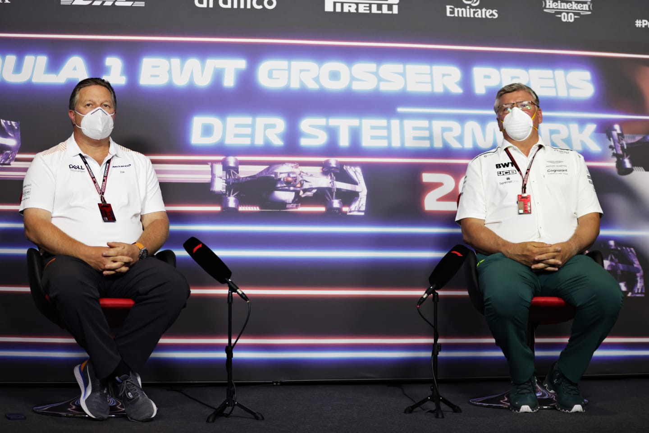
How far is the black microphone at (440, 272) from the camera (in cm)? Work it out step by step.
Edge pixels: (464, 245), (416, 306)
Actual size across the view ≈ 34.0 cm
Apparent size = √((464 - 416)² + (306 - 245)²) = 78 px
Focal length ≈ 600 px
Depth = focal length · actual size / apparent size = 600 · 34.0 / 78 = 261.5 cm
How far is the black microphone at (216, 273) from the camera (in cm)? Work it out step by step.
Edge pixels: (186, 240), (249, 300)
Actual size across the view ≈ 37.7 cm
Apparent size = √((249 - 186)² + (300 - 240)²) = 87 px
Depth = focal length · actual size / apparent size = 600 · 37.7 / 87 = 260.0 cm
